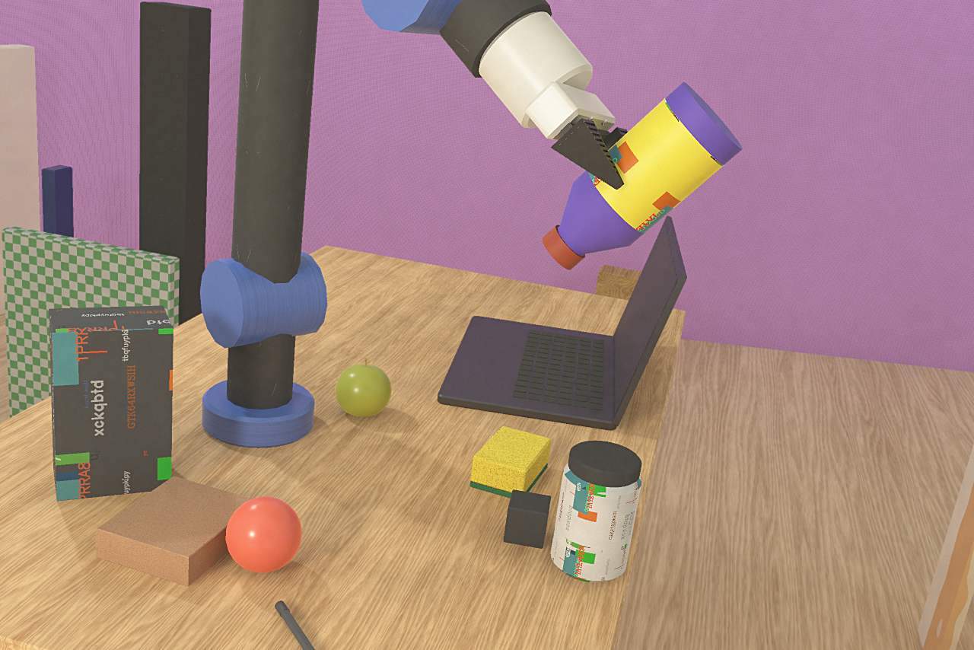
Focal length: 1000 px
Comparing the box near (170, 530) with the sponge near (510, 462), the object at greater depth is the sponge.
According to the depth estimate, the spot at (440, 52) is 154.1 in from the camera.
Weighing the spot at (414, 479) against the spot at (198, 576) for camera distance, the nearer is the spot at (198, 576).
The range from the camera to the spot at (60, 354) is 34.0 in.
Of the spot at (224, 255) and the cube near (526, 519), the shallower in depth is the cube near (526, 519).
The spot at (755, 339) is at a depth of 168.6 in.
